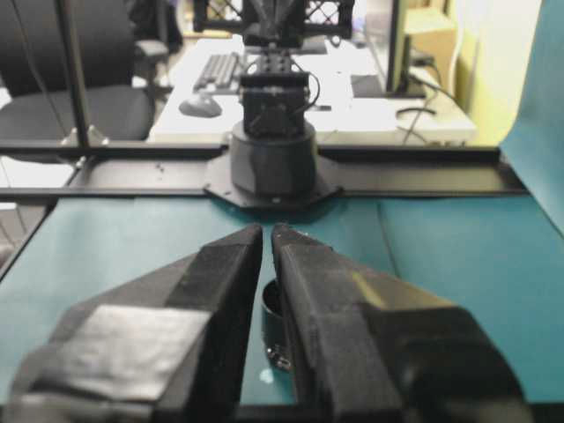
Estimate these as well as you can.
Q: What distance separates the desk at <350, 100> from the camera?
A: 133.6 centimeters
Q: Roughly how far is the spot at <110, 251> from the desk at <350, 100> in the actual scene?
A: 81.5 centimeters
Q: Please tell me the depth of the spot at <509, 346> as seen from the camera.
A: 55.3 centimeters
Q: What's the depth of the spot at <379, 118> in this frame?
A: 121.8 centimeters
Q: The spot at <115, 23> nearer to the lens than the spot at <274, 375>? Return a boolean.
A: false
